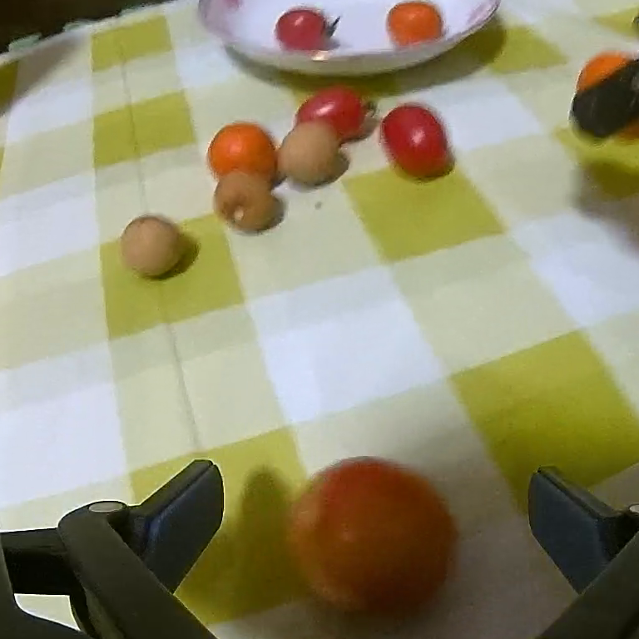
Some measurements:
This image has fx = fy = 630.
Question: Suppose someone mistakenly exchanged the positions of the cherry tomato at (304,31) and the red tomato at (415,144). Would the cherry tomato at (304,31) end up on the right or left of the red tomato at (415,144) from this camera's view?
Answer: right

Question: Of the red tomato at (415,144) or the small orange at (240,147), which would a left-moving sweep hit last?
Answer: the small orange

